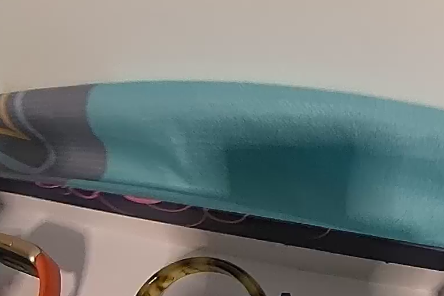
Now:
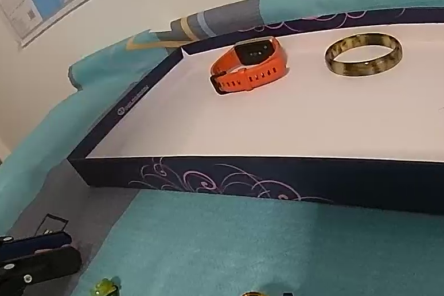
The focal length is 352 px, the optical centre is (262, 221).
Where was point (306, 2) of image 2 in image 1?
[161, 113]
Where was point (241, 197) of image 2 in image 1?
out of view
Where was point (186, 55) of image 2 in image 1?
out of view
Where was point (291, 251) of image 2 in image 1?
out of view
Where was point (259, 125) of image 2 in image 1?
out of view
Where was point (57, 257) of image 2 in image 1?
moved
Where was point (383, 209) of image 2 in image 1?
out of view
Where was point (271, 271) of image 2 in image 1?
out of view
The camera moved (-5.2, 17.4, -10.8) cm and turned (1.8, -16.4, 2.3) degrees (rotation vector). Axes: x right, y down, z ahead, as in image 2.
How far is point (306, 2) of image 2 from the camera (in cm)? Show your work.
Match in image 1: (161, 113)
Lens distortion: too large to triangulate
Depth ≈ 31.5 cm
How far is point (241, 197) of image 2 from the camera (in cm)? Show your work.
Match in image 1: out of view, so can't triangulate
Depth ≈ 19.7 cm
